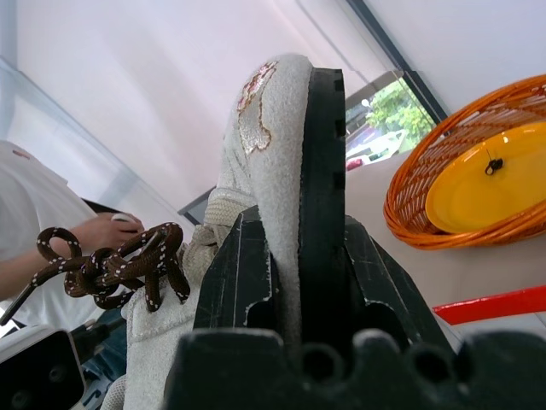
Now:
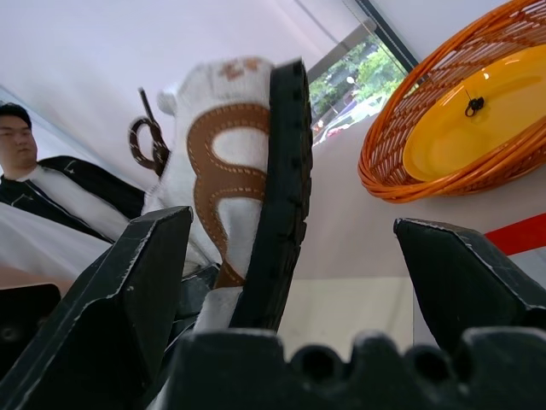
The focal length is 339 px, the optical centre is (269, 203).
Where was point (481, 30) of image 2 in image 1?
[504, 98]
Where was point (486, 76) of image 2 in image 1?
[506, 140]
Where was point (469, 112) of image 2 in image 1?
[489, 171]
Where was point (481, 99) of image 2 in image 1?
[500, 160]
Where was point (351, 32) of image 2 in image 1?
[381, 75]
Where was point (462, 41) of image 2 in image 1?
[486, 105]
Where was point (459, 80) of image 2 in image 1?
[480, 138]
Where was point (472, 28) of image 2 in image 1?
[495, 95]
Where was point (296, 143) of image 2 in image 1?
moved
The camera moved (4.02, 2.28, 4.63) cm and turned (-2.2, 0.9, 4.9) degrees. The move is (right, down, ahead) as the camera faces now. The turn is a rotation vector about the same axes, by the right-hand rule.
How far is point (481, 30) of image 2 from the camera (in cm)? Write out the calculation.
Match in image 1: (504, 98)
Lens distortion: small
Corrected for the turn = (504, 98) rotated by (2.2, -0.9, -4.9) degrees = (489, 65)
Disparity in y = 65 - 30 = 35 px
Pixels from centre = 65 - 203 = -138 px
Depth = (focal length * move down - pixels from centre * move ahead) / disparity = (339 * 2.28 - (-138) * 4.63) / 35 = (772.92 - (-638.94)) / 35 = 1411.86 / 35 = 40.3 cm
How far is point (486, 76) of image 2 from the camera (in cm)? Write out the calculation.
Match in image 1: (506, 140)
Lens distortion: small
Corrected for the turn = (506, 140) rotated by (2.2, -0.9, -4.9) degrees = (493, 107)
Disparity in y = 107 - 76 = 31 px
Pixels from centre = 107 - 203 = -96 px
Depth = (focal length * move down - pixels from centre * move ahead) / disparity = (339 * 2.28 - (-96) * 4.63) / 31 = (772.92 - (-444.48)) / 31 = 1217.4 / 31 = 39.3 cm
